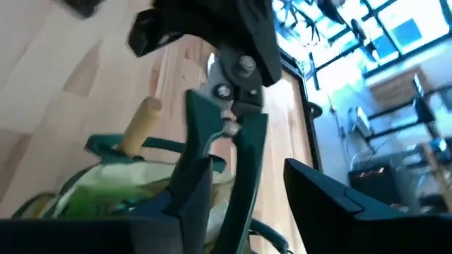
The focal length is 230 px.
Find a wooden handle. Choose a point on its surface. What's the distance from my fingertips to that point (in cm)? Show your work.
Where the fingertips would meet: at (252, 165), depth ≈ 10.9 cm
Wooden handle: at (145, 119), depth ≈ 16.9 cm
Forward = object depth − fingertip depth = 16.9 − 10.9 = 6.0 cm
Right of the fingertips ≈ -7.3 cm
Down from the fingertips ≈ -2.4 cm
Distance = √(forward² + right² + down²) = √(6.0² + (-7.3)² + (-2.4)²) = 9.7 cm
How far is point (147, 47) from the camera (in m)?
0.184
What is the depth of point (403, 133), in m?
3.302
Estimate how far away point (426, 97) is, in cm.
311.8
